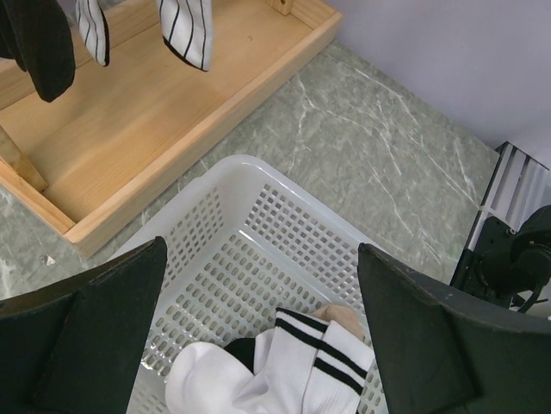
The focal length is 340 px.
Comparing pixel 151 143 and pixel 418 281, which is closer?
pixel 418 281

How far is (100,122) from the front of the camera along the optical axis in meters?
0.447

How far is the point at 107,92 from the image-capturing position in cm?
47.0

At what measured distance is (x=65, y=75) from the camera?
31.6 cm

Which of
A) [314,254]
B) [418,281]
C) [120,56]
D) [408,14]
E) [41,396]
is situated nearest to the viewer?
[41,396]

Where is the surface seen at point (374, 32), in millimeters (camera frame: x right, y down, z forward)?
(187, -328, 622)

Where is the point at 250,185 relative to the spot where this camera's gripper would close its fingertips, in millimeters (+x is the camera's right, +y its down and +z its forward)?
(-20, -43, 222)

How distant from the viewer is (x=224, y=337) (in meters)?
0.372

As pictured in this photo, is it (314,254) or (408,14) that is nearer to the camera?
(314,254)

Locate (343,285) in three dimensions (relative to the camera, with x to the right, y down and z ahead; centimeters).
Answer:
(8.1, 9.1, 39.9)

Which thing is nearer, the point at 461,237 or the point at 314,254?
the point at 314,254

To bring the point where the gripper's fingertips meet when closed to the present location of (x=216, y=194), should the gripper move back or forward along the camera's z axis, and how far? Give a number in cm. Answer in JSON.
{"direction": "forward", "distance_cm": 20.8}

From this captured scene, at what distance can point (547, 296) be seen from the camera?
1.520 ft

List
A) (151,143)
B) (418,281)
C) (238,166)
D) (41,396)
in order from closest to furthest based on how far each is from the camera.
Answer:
(41,396) → (418,281) → (238,166) → (151,143)

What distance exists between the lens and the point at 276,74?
20.10 inches

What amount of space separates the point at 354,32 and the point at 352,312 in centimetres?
52.3

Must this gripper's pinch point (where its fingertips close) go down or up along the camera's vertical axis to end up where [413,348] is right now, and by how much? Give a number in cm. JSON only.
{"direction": "down", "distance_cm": 1.9}

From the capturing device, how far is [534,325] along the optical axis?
6.2 cm

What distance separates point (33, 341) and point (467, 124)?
74.6 centimetres

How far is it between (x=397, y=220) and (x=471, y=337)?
18.17 inches

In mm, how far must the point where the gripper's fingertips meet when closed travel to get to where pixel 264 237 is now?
267

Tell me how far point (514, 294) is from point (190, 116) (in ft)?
1.708

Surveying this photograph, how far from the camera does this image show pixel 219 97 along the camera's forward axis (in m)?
0.514

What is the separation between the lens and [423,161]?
56.6 cm

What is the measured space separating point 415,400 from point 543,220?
0.416 m

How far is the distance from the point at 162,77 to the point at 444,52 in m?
0.479

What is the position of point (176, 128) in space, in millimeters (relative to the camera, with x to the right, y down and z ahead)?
(-138, -112, 472)
